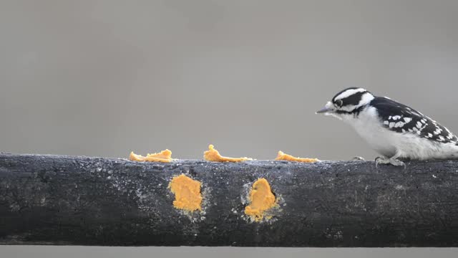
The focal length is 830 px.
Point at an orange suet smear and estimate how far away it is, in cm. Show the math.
Pixel: (219, 158)
Edges: (203, 153), (252, 160)
Span in the image = √((252 − 203)² + (160 − 153)²) = 49 px
True span ≈ 3.4 cm
Depth = focal length × true span ÷ span in the image = 830 × 3.4 ÷ 49 = 57.6 cm
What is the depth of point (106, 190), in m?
0.55
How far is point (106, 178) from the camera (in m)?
0.55
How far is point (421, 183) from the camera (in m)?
0.56
